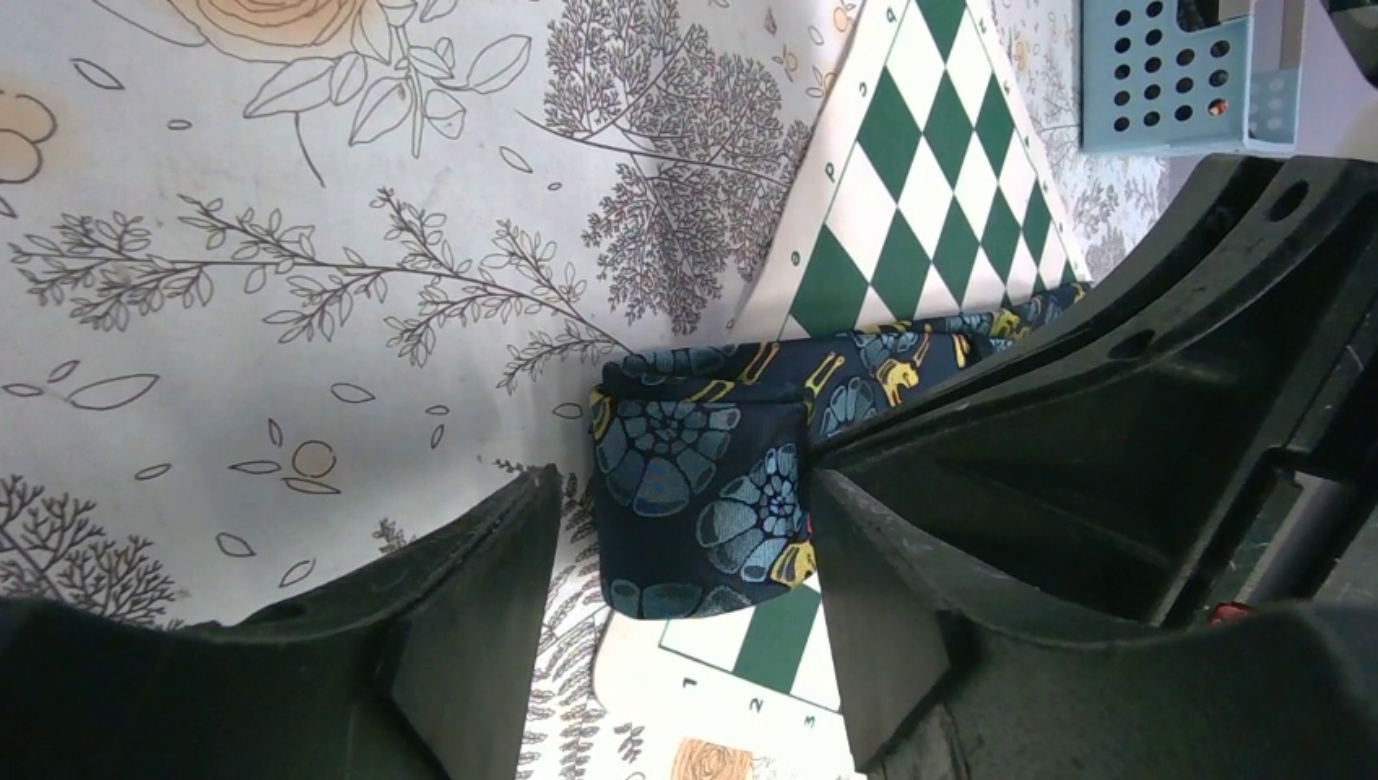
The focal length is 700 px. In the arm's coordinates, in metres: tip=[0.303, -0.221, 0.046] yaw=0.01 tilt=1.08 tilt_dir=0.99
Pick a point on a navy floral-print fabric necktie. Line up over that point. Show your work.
Navy floral-print fabric necktie: pixel (710, 413)
Where the gripper would land: (673, 483)
Error right in the picture: about 0.007 m
Error up in the picture: about 0.015 m
Picture right, in the arm's axes = (cos(yaw), sin(yaw)) = (cos(0.01), sin(0.01)) = (1.000, 0.010)
Picture up, in the arm's axes = (-sin(yaw), cos(yaw)) = (-0.010, 1.000)
Move = error right * picture right + error up * picture up = 0.007 * (1.000, 0.010) + 0.015 * (-0.010, 1.000) = (0.007, 0.015) m
Target = tip + move = (0.303, -0.221) + (0.007, 0.015) = (0.310, -0.206) m
Distance to move = sqrt(0.007^2 + 0.015^2) = 0.017 m
Already lined up (within 0.02 m)? 0.017 < 0.02, so yes
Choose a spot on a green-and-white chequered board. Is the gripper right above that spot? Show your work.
Green-and-white chequered board: pixel (925, 226)
Where the gripper would land: (673, 483)
Error right in the picture: about 0.177 m
Error up in the picture: about 0.083 m
Picture right, in the arm's axes = (cos(yaw), sin(yaw)) = (cos(0.01), sin(0.01)) = (1.000, 0.010)
Picture up, in the arm's axes = (-sin(yaw), cos(yaw)) = (-0.010, 1.000)
Move = error right * picture right + error up * picture up = 0.177 * (1.000, 0.010) + 0.083 * (-0.010, 1.000) = (0.176, 0.085) m
Target = tip + move = (0.303, -0.221) + (0.176, 0.085) = (0.479, -0.136) m
Distance to move = sqrt(0.176^2 + 0.085^2) = 0.195 m
Lined up (within 0.02 m)? 0.195 >= 0.02, so no
